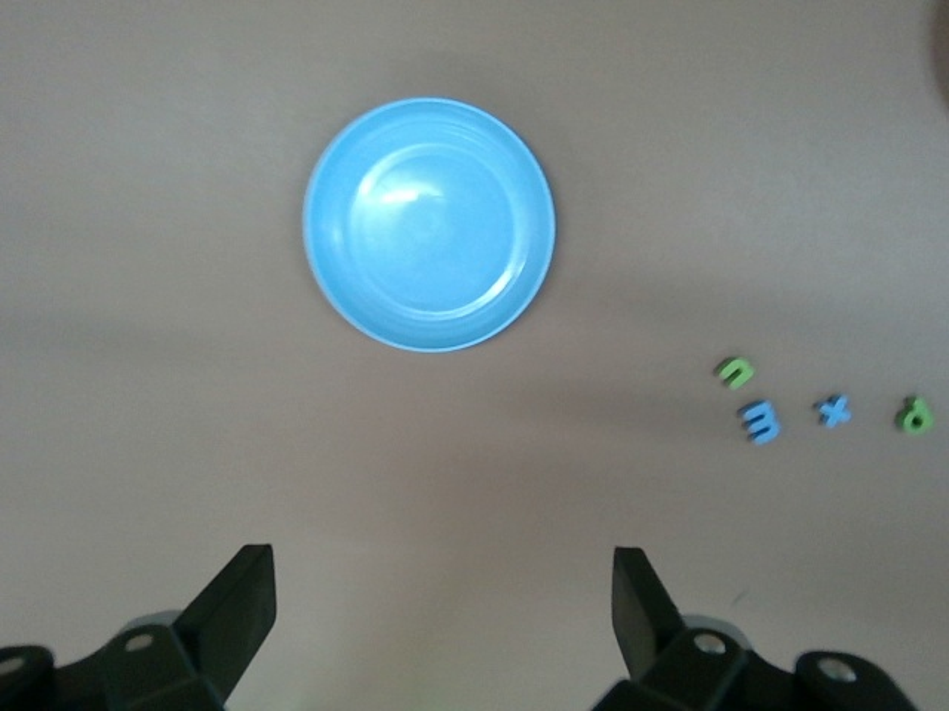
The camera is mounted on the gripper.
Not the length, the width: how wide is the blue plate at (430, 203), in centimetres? 19.9 centimetres.
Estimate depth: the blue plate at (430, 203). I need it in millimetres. 473 millimetres.
